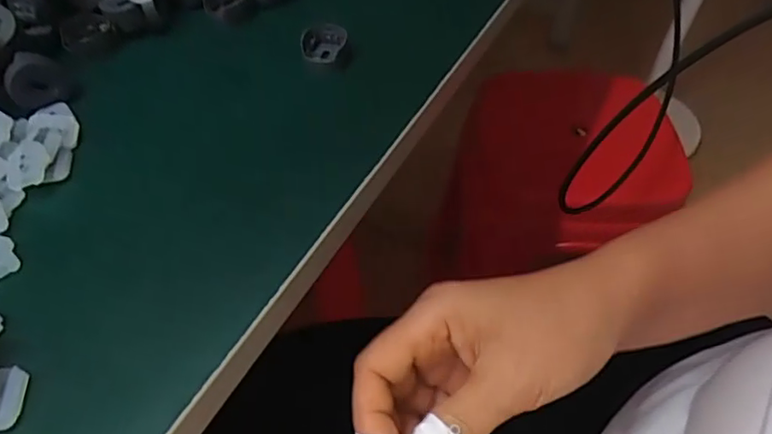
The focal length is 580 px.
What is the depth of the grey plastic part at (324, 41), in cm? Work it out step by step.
Endpoints: (300, 42), (347, 42)
True span ≈ 2.6 cm
Apparent span = 347 - 300 = 47 px
Distance = focal length · true span / apparent span = 580 · 2.6 / 47 = 32.1 cm
